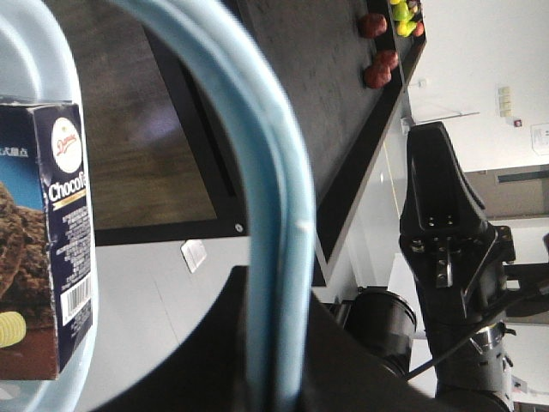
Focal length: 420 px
Question: Any idea how far pixel (x=322, y=330) is from the cookies @ (x=51, y=249)?
Answer: About 15.5 cm.

Question: How far does pixel (x=69, y=239) lie from the point of view of this shot?
Answer: That's 20.5 cm.

Question: the depth at pixel (x=260, y=152)?
Answer: Around 7.4 cm.

Question: Which is nearer to us in this shot, pixel (x=322, y=330) or the cookies @ (x=51, y=249)?
Answer: Closer: pixel (x=322, y=330)

